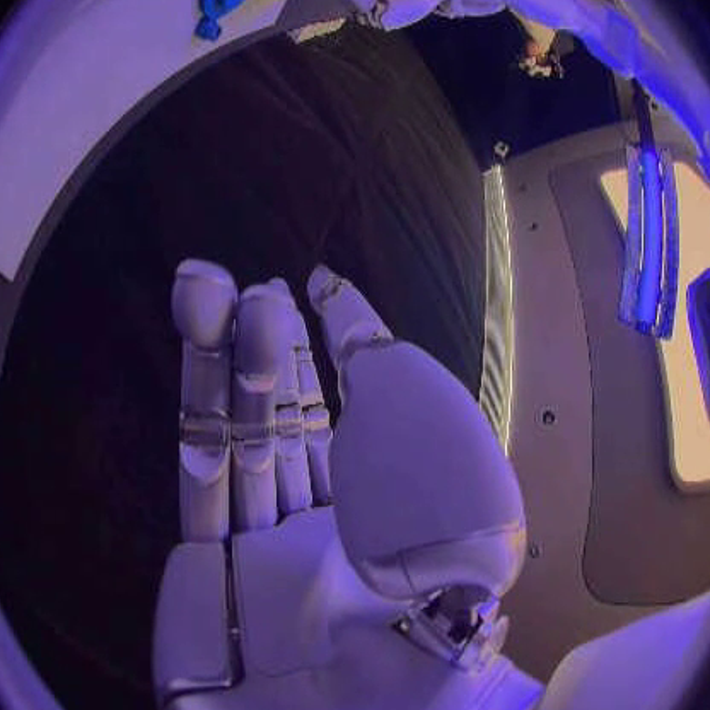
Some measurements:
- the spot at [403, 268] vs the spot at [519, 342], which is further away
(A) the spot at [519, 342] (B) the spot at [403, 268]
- A
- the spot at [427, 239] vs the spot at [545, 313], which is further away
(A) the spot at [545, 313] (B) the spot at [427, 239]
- A
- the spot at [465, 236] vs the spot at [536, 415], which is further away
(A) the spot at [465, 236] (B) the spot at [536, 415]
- A
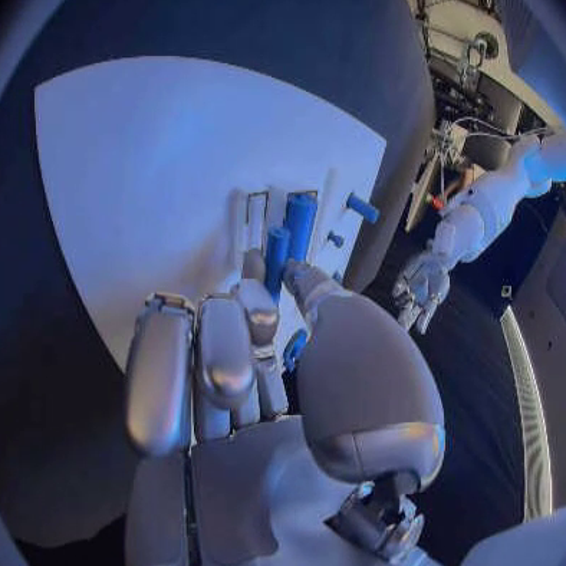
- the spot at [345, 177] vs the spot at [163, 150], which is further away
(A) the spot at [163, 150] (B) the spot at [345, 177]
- B
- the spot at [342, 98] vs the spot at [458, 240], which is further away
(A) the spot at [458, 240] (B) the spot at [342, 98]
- A
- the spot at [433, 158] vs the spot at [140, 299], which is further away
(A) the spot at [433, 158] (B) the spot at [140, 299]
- A
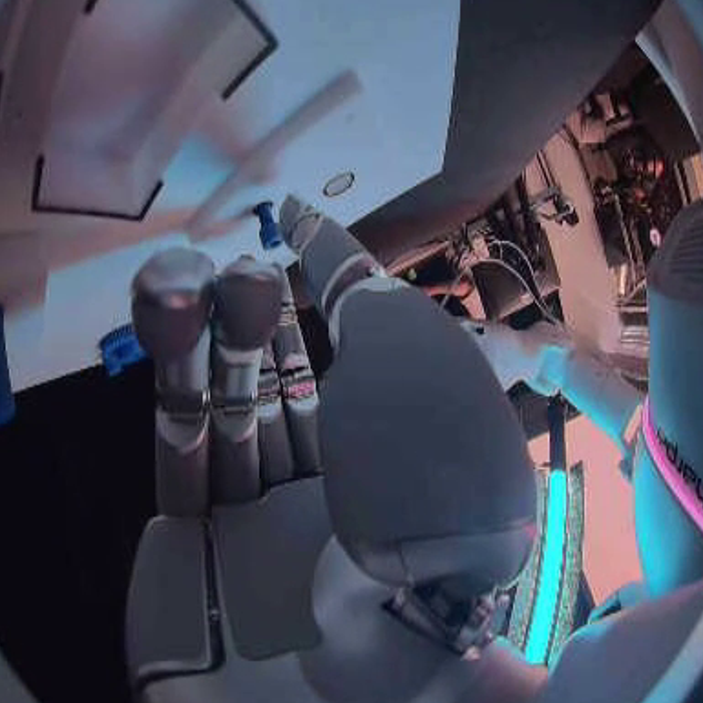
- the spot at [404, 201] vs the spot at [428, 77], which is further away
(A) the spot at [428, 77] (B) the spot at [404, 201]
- B
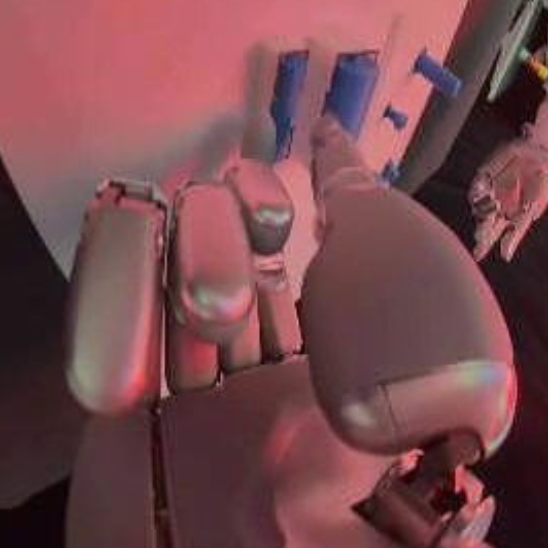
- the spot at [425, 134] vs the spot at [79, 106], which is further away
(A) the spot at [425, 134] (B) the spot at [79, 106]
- A
